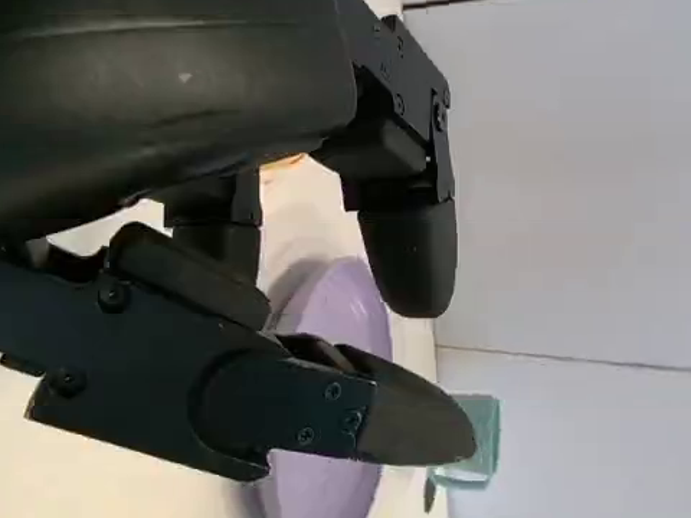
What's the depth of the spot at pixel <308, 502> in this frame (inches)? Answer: roughly 14.9 in
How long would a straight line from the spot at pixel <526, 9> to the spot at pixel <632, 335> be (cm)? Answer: roughly 34.7 cm
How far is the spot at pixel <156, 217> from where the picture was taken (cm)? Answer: roughly 24.7 cm
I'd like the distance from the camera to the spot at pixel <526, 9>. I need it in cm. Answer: roughly 50.9 cm
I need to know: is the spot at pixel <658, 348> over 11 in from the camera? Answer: yes
